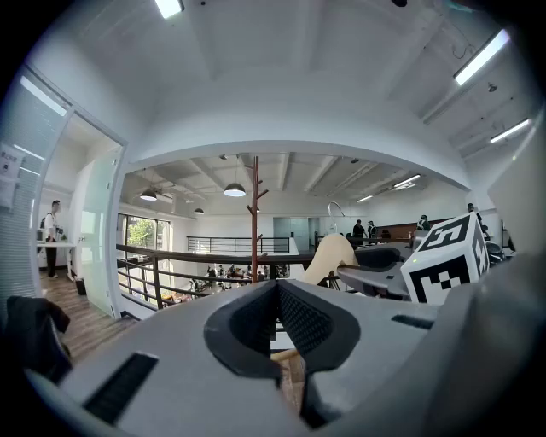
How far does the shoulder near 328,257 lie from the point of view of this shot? 0.6 ft.
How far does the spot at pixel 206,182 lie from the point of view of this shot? 17.5 ft.
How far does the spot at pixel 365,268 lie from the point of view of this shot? 0.5 ft.
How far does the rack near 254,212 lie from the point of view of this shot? 2.8 ft.
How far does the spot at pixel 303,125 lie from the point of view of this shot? 4.4 ft.
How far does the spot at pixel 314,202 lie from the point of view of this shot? 23.4 ft.
